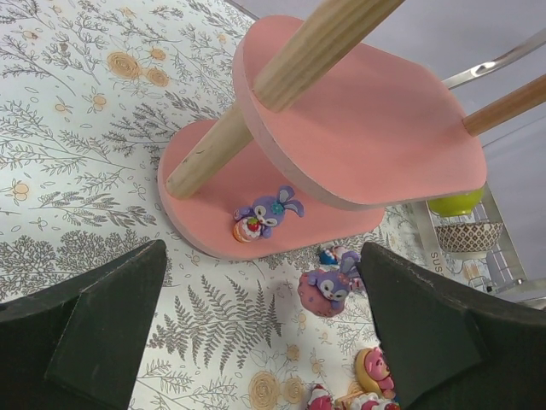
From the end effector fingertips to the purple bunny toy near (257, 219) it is 8.3 in.
